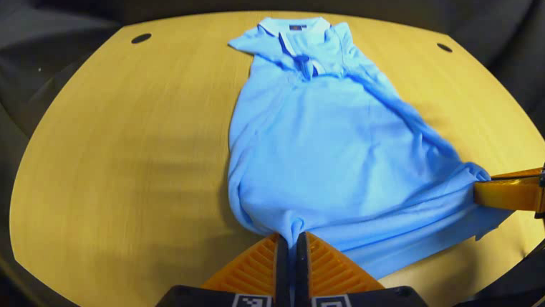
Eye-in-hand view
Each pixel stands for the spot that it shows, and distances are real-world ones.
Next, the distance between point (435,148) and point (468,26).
Around 65.3 cm.
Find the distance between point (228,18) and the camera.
Around 47.1 cm.
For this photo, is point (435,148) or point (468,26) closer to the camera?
Point (435,148).
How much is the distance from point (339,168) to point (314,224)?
Around 8.1 cm.
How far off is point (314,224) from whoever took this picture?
Around 18.5 cm.
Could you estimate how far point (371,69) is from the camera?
Around 33.0 cm.
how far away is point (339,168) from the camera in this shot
Around 23.7 cm.
